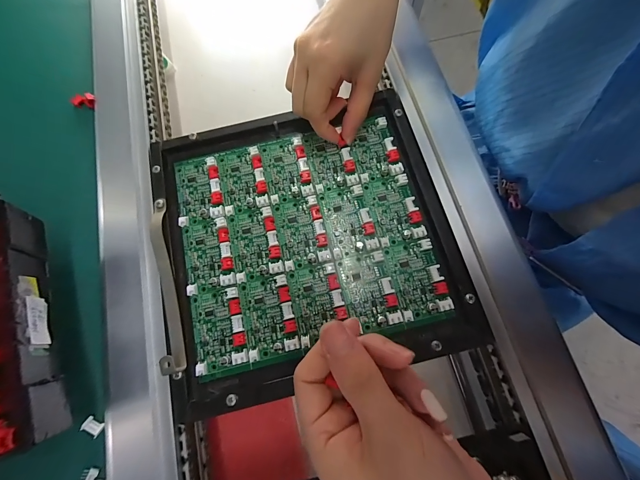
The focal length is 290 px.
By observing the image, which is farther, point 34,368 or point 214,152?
point 214,152

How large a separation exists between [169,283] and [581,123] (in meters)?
0.29

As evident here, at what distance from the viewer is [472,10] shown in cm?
112.5

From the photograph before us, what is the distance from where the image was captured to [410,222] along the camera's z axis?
235mm

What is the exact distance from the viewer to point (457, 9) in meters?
1.13

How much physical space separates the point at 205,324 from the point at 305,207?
12.1 centimetres

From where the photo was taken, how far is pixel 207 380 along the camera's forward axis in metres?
0.20

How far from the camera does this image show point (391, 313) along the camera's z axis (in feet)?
0.70

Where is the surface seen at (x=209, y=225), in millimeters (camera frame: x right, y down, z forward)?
(-93, -12, 240)

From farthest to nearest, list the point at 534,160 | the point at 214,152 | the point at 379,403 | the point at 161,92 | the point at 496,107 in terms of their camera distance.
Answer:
the point at 161,92, the point at 214,152, the point at 496,107, the point at 534,160, the point at 379,403

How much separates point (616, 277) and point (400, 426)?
18.4 centimetres

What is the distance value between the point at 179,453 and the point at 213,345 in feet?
0.23

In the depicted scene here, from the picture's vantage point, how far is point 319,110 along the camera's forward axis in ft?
0.71

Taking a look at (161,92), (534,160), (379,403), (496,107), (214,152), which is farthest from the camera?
(161,92)

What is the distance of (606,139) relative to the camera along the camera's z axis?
0.16 m

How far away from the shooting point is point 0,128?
1.509ft

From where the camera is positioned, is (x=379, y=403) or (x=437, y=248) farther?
(x=437, y=248)

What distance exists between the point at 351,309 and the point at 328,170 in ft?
0.40

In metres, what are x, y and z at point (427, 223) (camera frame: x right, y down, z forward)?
(0.087, -0.013, 0.231)

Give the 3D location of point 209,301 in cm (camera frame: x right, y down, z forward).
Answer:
(-8.5, 4.8, 22.2)

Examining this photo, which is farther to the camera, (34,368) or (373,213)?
(373,213)

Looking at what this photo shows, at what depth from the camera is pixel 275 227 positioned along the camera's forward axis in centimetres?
23.8

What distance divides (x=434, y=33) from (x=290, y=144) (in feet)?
4.20
